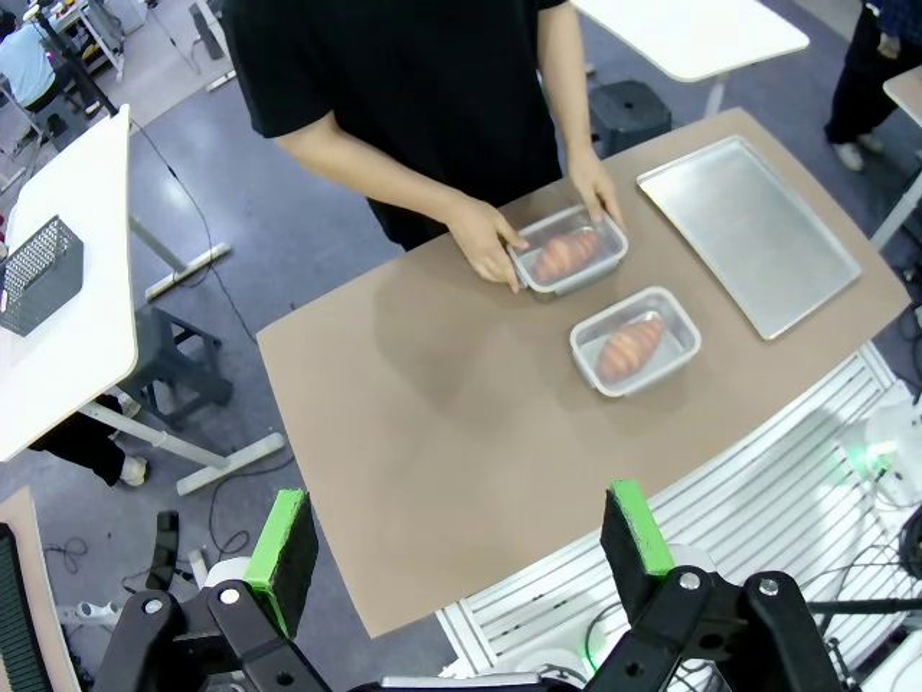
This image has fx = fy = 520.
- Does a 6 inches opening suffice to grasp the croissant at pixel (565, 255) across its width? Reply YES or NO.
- YES
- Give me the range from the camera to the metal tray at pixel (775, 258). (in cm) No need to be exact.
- 86 centimetres
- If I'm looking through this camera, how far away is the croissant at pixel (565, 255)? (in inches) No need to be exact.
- 35 inches
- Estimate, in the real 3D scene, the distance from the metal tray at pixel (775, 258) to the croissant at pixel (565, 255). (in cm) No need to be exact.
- 42 centimetres
